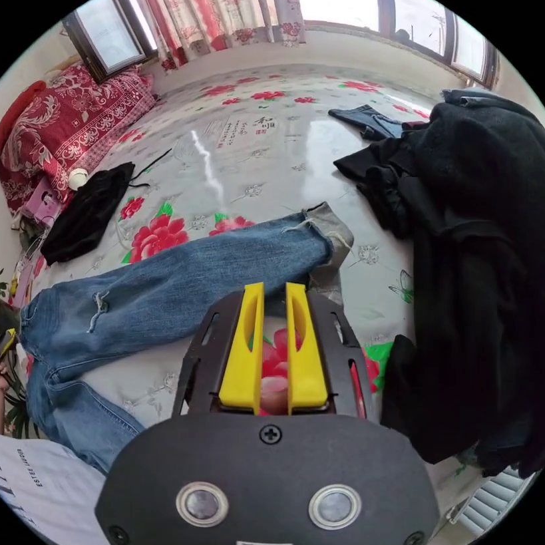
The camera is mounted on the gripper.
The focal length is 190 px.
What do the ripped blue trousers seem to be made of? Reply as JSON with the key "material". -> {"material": "denim"}
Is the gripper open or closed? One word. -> Open
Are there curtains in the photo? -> Yes, there are patterned curtains by the window.
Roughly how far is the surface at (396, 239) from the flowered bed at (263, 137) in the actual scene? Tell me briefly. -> Around 0.478 m.
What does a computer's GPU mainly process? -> Graphics and parallel computations
